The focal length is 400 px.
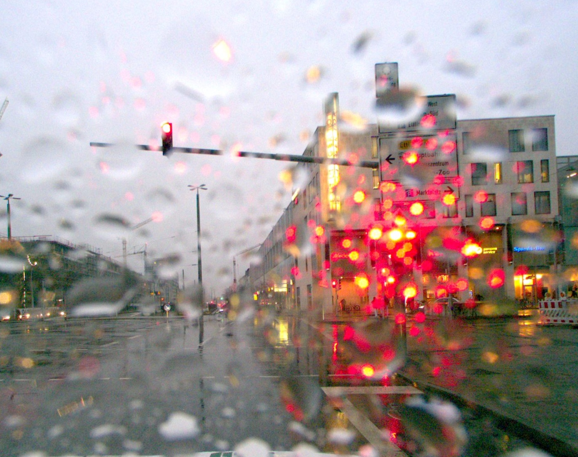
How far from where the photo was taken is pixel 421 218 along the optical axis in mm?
47967

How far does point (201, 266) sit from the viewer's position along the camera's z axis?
4490cm

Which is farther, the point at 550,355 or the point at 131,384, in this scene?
the point at 550,355

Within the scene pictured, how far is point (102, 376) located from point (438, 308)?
2340 centimetres

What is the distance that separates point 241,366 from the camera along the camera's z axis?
8649 mm

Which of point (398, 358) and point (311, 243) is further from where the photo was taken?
point (311, 243)

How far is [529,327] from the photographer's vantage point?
682 inches

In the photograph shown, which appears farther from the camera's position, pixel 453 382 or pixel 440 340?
pixel 440 340

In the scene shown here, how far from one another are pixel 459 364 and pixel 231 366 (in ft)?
16.1

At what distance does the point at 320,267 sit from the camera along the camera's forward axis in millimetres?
49334

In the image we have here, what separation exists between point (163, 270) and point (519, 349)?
3312 cm

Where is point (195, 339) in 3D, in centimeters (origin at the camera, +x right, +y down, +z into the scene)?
(-934, 1072, 3762)

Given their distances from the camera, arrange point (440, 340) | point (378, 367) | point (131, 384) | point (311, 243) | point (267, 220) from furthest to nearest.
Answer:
point (267, 220)
point (311, 243)
point (440, 340)
point (378, 367)
point (131, 384)

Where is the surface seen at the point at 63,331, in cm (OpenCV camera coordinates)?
(-2347, 1030, 3790)

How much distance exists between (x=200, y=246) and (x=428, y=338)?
34490 mm

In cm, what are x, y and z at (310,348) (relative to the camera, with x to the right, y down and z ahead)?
(284, 1657, 5485)

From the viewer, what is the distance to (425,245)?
5101cm

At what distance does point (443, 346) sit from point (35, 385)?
10.3 metres

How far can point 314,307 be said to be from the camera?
5076 cm

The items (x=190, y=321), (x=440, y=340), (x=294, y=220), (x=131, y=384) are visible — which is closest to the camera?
(x=131, y=384)

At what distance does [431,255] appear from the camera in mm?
50662

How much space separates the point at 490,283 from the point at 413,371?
47790mm

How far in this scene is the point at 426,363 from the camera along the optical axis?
9.02 m
